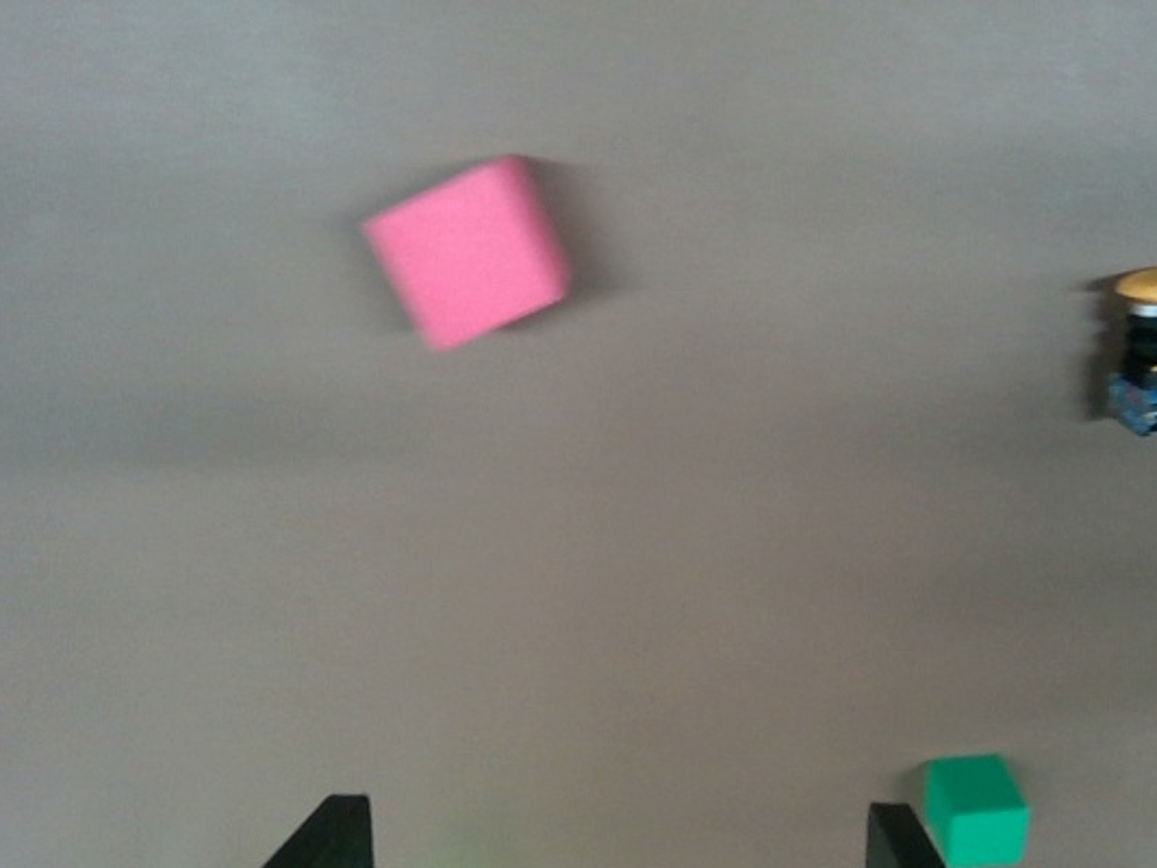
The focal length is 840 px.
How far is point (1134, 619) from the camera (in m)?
0.519
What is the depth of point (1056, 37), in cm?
37.2
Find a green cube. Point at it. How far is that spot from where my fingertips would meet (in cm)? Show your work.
Where the fingertips would meet: pixel (620, 848), depth ≈ 16.4 cm
Green cube: pixel (977, 812), depth ≈ 52.4 cm
Forward = object depth − fingertip depth = 52.4 − 16.4 = 36.0 cm
Right of the fingertips ≈ 20.1 cm
Down from the fingertips ≈ 11.5 cm
Total distance = √(forward² + right² + down²) = √(36.0² + 20.1² + 11.5²) = 42.8 cm
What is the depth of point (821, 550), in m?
0.488
